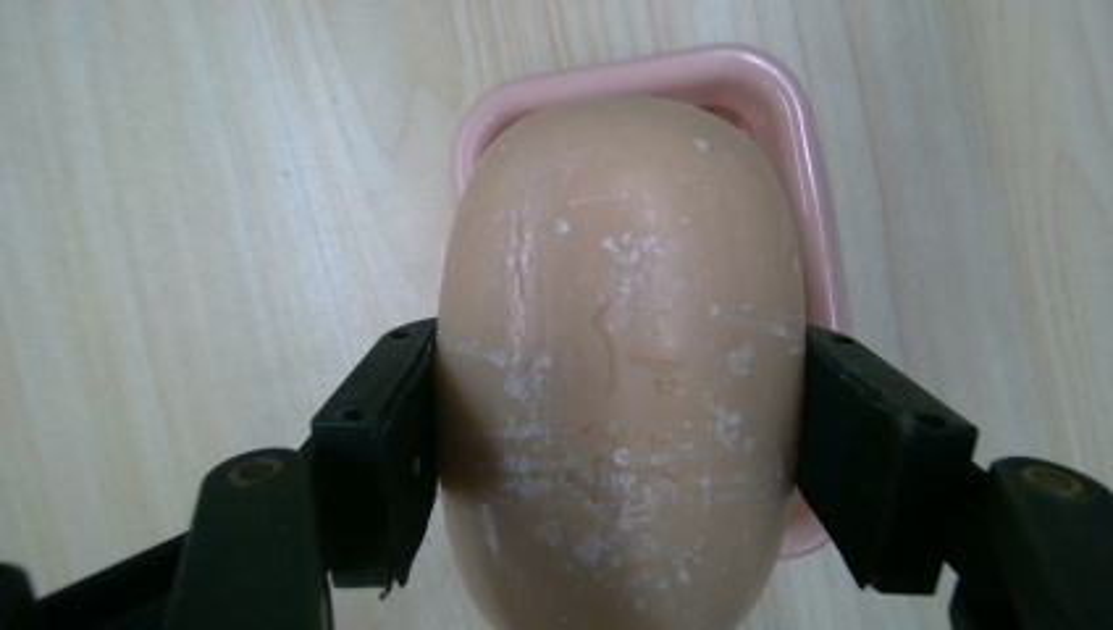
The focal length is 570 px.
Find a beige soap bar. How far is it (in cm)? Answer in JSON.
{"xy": [618, 355], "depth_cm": 6.6}
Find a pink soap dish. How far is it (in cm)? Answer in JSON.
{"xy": [788, 145], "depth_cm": 12.6}
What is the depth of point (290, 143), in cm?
16.6
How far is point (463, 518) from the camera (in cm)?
7.9
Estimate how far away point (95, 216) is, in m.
0.170
